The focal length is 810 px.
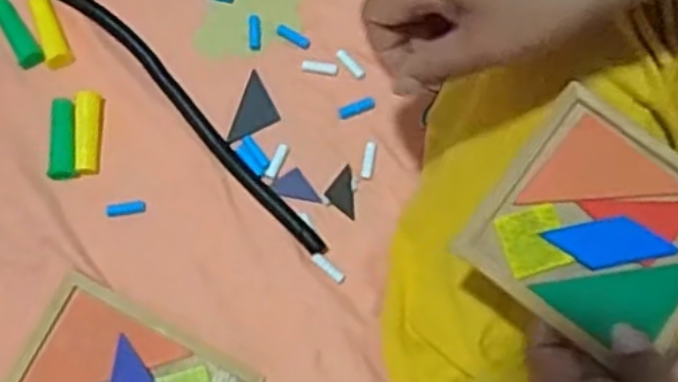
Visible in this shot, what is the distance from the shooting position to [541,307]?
0.406 metres

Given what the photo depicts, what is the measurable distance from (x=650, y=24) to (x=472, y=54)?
11.1cm

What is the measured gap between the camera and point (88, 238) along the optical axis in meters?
0.538

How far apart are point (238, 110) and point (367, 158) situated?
9.8 cm

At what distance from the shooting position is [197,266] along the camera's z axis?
53.9 centimetres

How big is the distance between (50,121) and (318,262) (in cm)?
21.3

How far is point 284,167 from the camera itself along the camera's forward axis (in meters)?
0.565

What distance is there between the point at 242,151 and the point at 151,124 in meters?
0.068

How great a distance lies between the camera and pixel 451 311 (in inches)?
19.92

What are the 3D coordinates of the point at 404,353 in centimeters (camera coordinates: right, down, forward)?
(3.8, 9.9, 52.2)

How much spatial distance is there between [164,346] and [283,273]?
0.090 m

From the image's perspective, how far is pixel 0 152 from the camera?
1.799ft

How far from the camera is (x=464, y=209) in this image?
510 millimetres

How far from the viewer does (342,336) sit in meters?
0.547

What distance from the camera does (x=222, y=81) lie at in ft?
1.894

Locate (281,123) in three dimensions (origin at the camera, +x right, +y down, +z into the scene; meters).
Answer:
(-0.042, -0.049, 0.576)

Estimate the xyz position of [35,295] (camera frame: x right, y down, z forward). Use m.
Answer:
(-0.205, 0.070, 0.536)

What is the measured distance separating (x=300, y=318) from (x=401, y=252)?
0.262 ft
